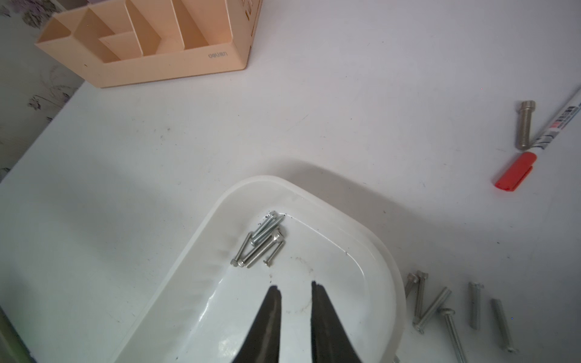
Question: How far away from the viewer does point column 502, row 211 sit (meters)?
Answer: 0.186 meters

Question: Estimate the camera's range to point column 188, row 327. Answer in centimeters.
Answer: 20.9 centimeters

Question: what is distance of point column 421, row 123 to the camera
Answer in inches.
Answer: 9.1 inches

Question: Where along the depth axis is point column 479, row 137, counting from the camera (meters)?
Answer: 0.213 meters

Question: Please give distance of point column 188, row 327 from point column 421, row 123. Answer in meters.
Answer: 0.324 meters

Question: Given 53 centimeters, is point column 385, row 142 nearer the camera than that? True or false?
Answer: true

